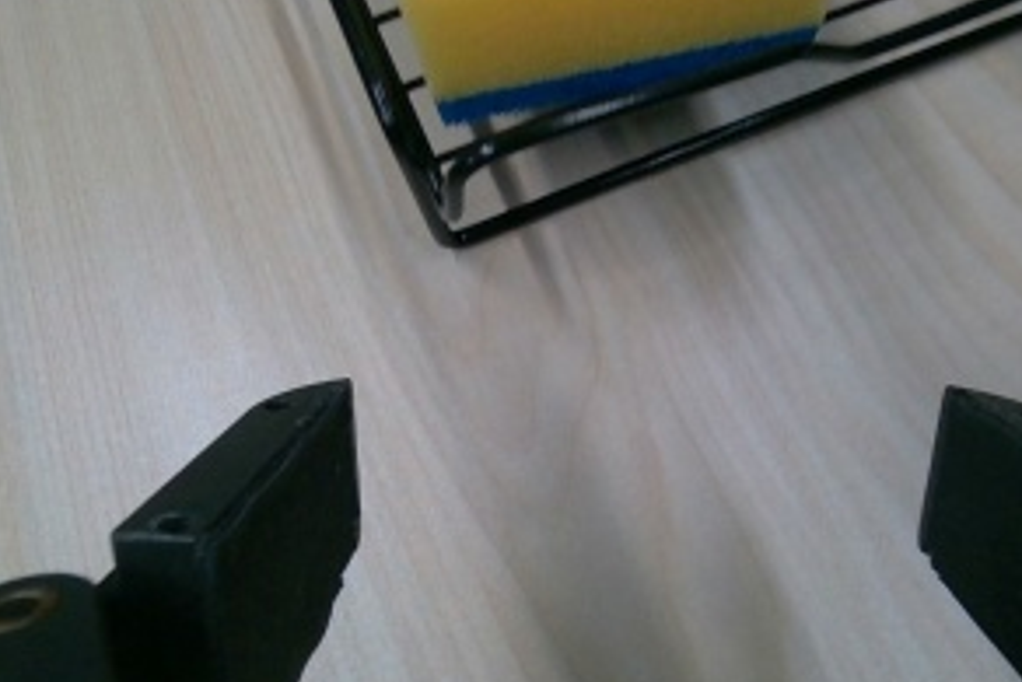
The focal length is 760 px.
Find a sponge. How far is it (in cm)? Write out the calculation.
Position in the image: (547, 26)
Opposite edges: (414, 34), (813, 34)
Apparent size = 813 - 414 = 399 px
Actual size: about 6.9 cm
Distance from the camera = focal length * actual size / apparent size = 760 * 6.9 / 399 = 13.1 cm
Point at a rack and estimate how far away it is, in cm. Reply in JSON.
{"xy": [677, 120], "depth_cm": 17.9}
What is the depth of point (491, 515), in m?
0.151
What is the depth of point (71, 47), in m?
0.197
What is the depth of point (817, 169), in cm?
17.4
